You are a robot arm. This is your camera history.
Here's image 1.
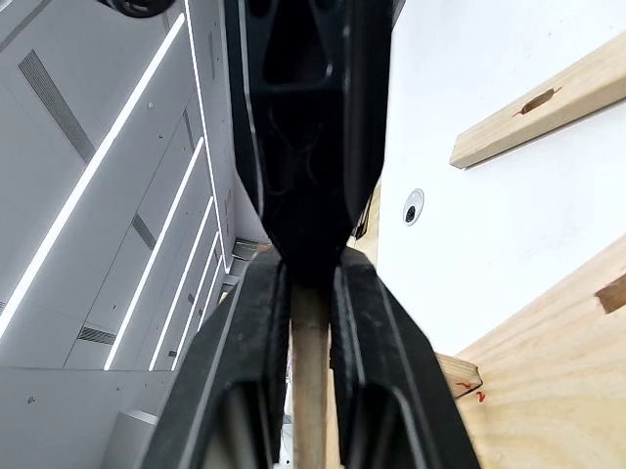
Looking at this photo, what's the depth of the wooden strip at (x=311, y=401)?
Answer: From the lens, the wooden strip at (x=311, y=401) is about 3.7 in away.
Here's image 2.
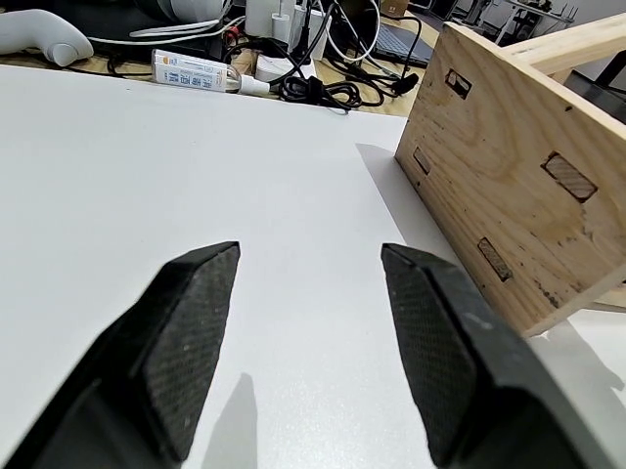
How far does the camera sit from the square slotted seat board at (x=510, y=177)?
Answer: The z-distance from the camera to the square slotted seat board at (x=510, y=177) is 8.6 in.
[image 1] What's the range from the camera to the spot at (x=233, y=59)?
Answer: The estimated depth of the spot at (x=233, y=59) from the camera is 2.4 in.
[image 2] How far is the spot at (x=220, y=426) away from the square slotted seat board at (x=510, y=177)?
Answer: Measured in 3D, the distance from the spot at (x=220, y=426) to the square slotted seat board at (x=510, y=177) is 9.6 in.
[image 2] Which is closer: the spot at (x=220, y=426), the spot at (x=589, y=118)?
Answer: From the camera's viewpoint, the closer of the spot at (x=220, y=426) and the spot at (x=589, y=118) is the spot at (x=220, y=426).
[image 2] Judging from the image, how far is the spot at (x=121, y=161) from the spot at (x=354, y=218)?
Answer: The direct distance between the spot at (x=121, y=161) and the spot at (x=354, y=218) works out to 8.2 in.
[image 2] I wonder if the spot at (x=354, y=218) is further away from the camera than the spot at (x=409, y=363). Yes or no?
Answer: yes
